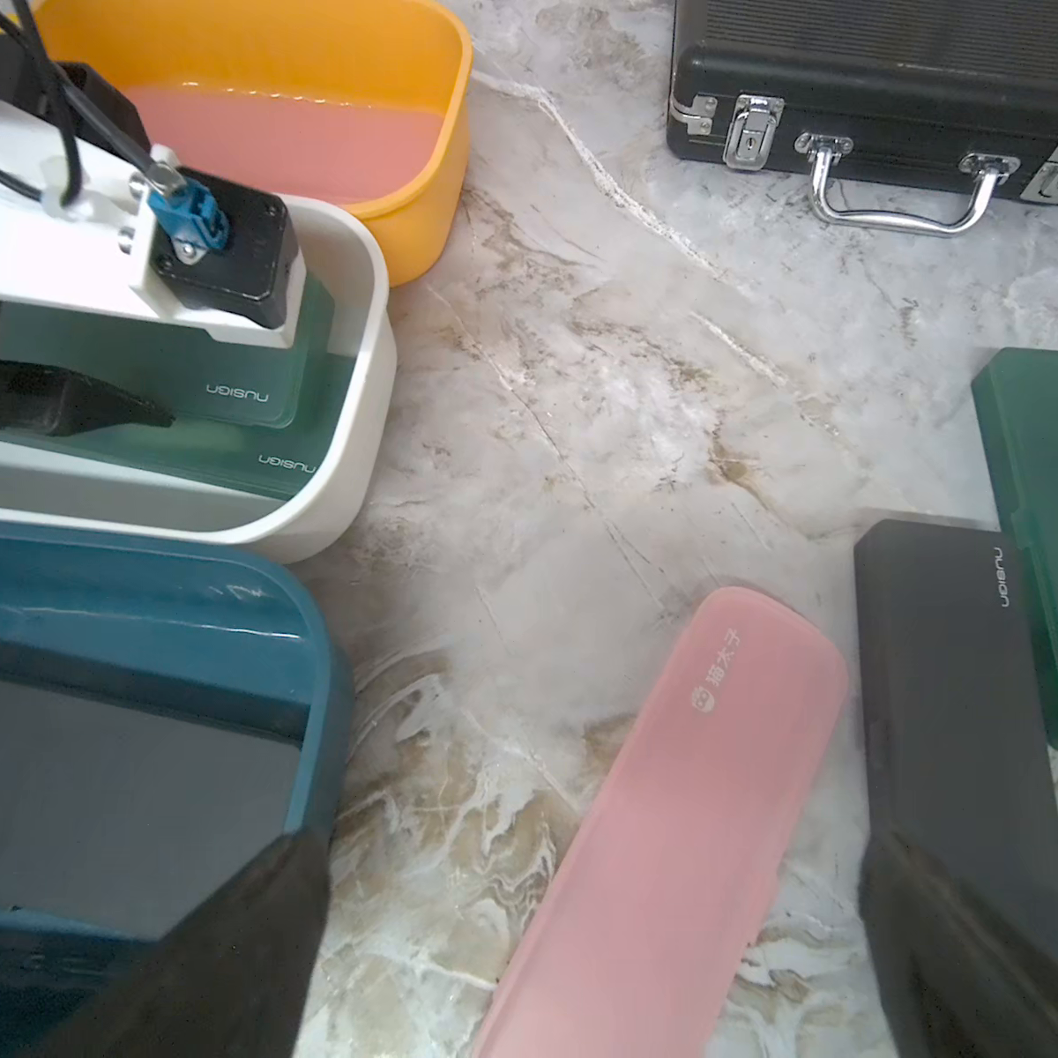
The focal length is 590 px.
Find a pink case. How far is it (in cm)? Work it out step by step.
Location: (679, 825)
Edge pixels: (588, 811), (773, 897)
Span in pixels = sqrt((773 - 588)^2 + (897 - 811)^2) = 204 px
Actual span: about 8.0 cm
Distance from the camera = focal length * actual span / span in pixels = 590 * 8.0 / 204 = 23.1 cm
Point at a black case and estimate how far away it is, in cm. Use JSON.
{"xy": [954, 715], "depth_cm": 25.7}
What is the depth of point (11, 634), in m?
0.266
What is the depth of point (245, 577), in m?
0.230
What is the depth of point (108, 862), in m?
0.217
